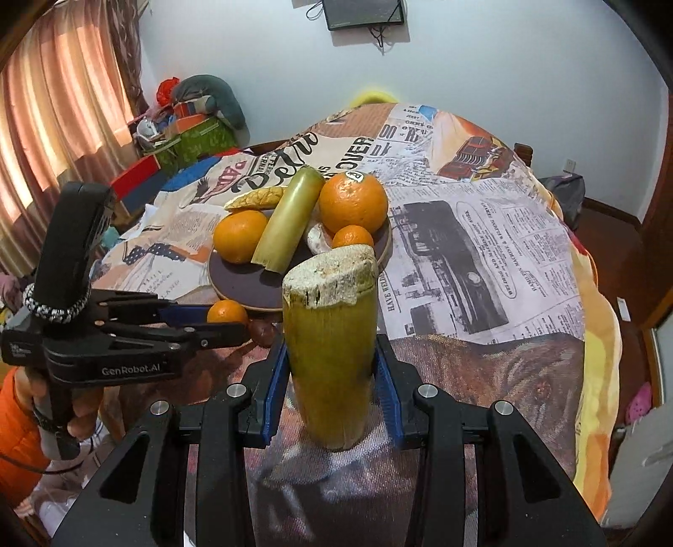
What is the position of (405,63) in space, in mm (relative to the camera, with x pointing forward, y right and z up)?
(962, 397, 1119)

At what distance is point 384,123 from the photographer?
0.51 metres

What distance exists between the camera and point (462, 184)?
320 mm

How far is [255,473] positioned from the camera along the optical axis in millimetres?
119

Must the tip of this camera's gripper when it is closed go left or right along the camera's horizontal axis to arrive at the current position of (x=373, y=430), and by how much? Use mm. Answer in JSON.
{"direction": "right", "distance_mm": 25}

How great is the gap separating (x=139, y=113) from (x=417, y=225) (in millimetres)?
2234

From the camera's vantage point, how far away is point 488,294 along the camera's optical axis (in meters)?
0.20

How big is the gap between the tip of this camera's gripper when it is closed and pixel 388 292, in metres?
0.09

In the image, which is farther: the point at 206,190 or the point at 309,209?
the point at 206,190

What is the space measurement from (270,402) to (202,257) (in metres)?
0.26

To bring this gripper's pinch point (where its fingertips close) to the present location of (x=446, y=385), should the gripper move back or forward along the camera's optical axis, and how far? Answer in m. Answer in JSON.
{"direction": "forward", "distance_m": 0.021}

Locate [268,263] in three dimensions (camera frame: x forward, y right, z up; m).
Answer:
(0.222, -0.052, 0.013)

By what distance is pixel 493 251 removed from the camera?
0.748ft

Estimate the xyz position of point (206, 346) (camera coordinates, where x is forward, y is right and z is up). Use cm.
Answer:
(15.1, -7.9, -4.3)

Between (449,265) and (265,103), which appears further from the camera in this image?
(265,103)

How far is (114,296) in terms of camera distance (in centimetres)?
15.7

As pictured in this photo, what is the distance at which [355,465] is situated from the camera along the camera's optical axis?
4.76 inches

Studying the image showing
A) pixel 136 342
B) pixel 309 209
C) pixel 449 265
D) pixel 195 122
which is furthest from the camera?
pixel 195 122

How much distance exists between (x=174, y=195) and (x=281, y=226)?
0.39 metres

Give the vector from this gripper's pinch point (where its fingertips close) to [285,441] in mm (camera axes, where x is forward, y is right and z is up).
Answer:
(6, -28, -62)

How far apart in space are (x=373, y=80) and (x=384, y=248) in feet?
4.49

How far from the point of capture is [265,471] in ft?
0.39

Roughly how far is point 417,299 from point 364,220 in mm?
83

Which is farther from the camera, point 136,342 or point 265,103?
point 265,103

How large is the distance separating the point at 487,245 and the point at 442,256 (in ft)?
0.20

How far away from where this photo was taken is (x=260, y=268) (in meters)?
0.26

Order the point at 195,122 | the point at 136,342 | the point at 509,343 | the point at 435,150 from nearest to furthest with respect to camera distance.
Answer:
the point at 136,342 < the point at 509,343 < the point at 435,150 < the point at 195,122
